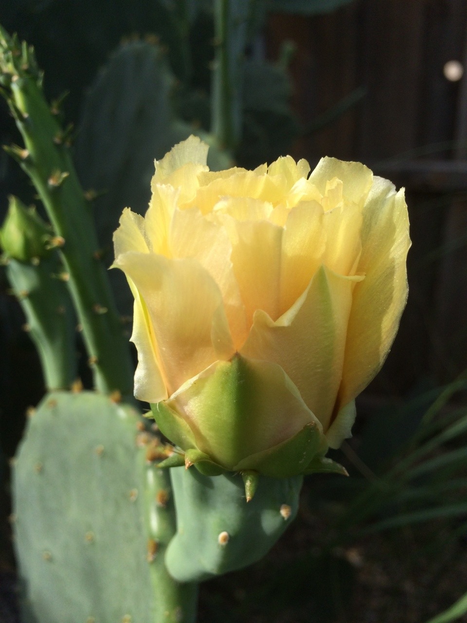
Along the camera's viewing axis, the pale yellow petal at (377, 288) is 181 mm out.
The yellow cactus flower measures 57 mm across.
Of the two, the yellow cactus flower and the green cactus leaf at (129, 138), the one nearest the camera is the yellow cactus flower.
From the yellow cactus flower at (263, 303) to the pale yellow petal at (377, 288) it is 23 mm.
